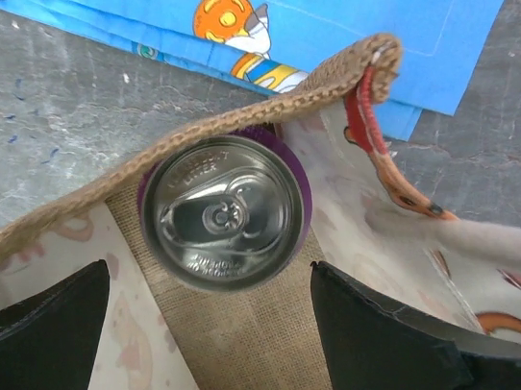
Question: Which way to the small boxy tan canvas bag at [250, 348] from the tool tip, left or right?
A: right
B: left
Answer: A

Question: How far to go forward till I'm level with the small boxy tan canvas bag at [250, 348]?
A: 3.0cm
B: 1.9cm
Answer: B

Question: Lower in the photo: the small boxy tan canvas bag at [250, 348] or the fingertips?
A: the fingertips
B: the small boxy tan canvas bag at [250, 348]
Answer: B

